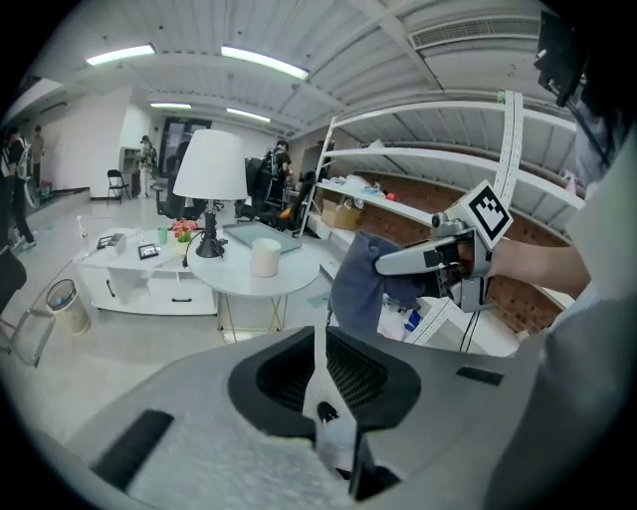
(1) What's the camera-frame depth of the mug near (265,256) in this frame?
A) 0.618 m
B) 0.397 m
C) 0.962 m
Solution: B
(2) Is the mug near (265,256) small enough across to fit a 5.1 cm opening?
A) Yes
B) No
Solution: B
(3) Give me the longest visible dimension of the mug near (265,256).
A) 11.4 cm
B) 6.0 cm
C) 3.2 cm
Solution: A
